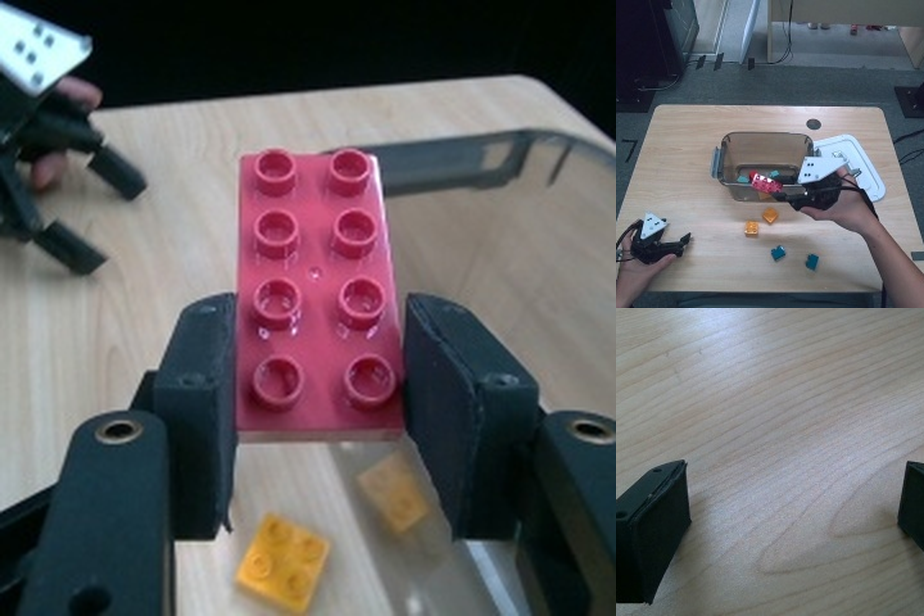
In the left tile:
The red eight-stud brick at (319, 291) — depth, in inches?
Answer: Roughly 4.9 in.
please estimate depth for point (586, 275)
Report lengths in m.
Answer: Roughly 0.287 m.
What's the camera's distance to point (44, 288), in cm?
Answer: Roughly 34.0 cm.
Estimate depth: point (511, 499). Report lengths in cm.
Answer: Roughly 7.7 cm.
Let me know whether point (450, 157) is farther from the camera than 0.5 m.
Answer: No.
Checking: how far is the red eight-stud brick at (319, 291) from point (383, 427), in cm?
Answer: Roughly 3.6 cm.
